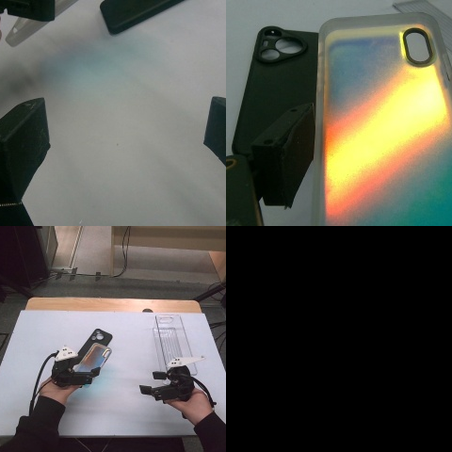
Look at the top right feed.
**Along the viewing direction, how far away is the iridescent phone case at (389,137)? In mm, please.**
88 mm

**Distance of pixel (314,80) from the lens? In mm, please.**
216 mm

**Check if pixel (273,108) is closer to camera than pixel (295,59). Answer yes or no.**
Yes

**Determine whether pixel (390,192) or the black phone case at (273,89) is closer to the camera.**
Pixel (390,192)

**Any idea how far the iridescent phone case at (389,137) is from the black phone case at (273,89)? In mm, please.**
146 mm

